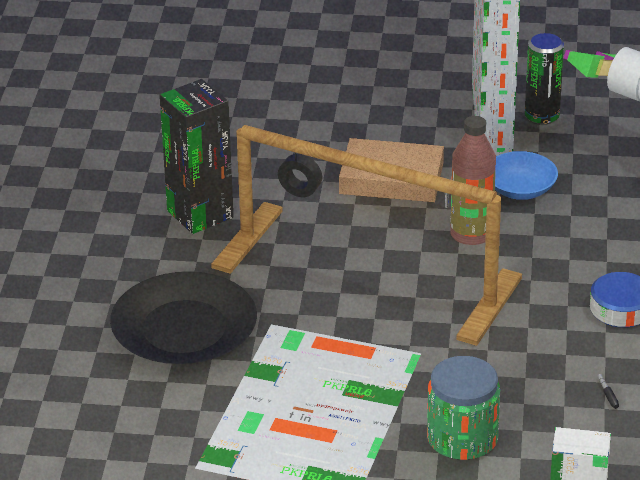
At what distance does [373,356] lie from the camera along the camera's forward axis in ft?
10.008

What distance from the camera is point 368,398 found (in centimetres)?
298.3

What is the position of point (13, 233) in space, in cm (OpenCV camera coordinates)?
(-43.6, -0.9, 327.8)

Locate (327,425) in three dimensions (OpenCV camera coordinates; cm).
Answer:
(1.0, 23.7, 294.3)

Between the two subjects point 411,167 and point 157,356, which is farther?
point 411,167

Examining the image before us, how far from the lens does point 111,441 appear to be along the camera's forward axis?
2.924 metres

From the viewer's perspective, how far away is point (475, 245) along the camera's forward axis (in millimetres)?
3241

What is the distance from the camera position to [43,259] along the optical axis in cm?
322.8

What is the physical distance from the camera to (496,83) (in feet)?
10.945

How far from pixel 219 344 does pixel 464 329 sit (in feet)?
1.073

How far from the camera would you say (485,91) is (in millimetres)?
3344

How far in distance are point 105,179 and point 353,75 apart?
1.498 feet

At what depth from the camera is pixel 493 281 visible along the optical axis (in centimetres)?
308.6

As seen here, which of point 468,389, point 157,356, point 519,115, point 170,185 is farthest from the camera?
point 519,115

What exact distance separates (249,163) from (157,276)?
20.0 centimetres

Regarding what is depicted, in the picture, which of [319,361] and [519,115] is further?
[519,115]

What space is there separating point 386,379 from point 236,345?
204mm
